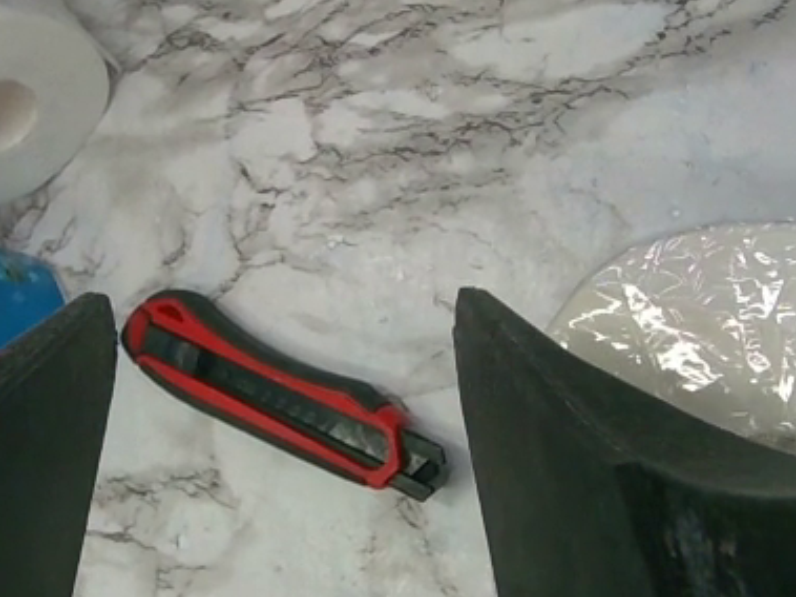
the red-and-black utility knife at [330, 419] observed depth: 29.5 cm
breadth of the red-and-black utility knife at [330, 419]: 3.2 cm
